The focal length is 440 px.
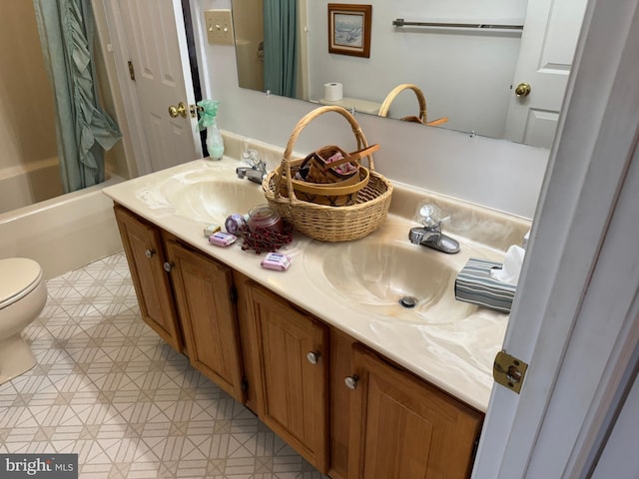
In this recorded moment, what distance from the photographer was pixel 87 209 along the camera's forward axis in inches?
92.6

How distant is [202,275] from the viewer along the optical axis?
129 centimetres

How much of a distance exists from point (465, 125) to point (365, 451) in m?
0.83

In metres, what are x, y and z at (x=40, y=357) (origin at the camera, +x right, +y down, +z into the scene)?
(-1.18, 0.50, 1.88)

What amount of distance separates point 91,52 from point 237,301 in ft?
5.48

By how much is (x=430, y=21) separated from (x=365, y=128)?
340mm

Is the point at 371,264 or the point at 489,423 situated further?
the point at 371,264

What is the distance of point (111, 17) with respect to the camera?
2.04 metres

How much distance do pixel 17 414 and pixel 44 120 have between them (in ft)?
6.25

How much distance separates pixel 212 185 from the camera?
1.61 metres

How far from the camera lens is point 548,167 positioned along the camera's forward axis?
0.45 metres

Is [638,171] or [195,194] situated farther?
[195,194]

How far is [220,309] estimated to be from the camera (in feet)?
4.26

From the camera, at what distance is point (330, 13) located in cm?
129

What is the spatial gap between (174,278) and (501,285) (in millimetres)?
1000

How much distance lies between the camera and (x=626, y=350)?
1.53 ft

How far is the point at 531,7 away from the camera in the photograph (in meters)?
0.96

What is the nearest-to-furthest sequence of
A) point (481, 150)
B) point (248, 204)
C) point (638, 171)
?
1. point (638, 171)
2. point (481, 150)
3. point (248, 204)

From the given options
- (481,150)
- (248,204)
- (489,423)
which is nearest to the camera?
(489,423)

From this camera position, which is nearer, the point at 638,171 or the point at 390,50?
the point at 638,171

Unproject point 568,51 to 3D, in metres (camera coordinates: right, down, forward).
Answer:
(0.51, -0.39, 0.91)

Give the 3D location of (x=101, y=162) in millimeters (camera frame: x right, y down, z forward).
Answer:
(-1219, -432, 2473)

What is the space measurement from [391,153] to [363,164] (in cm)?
12
